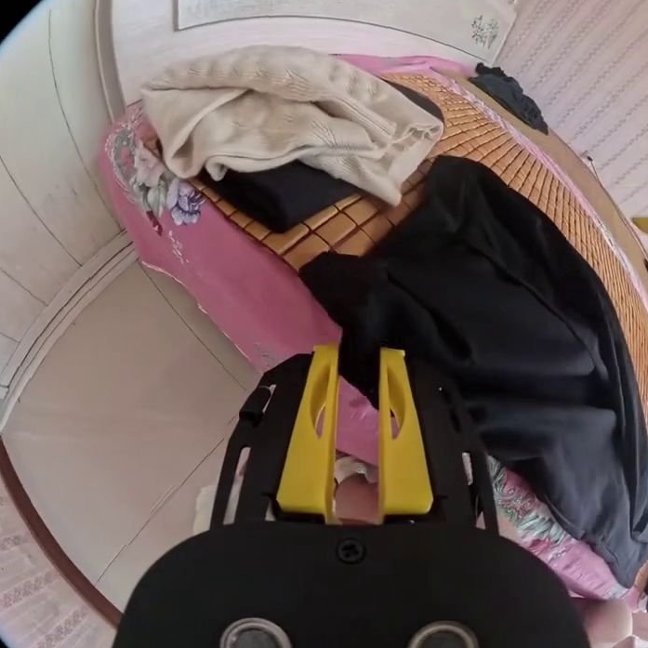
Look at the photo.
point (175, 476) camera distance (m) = 0.602
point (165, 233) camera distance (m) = 0.300
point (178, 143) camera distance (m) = 0.213
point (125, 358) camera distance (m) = 0.679
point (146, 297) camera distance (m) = 0.758
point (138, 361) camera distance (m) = 0.686
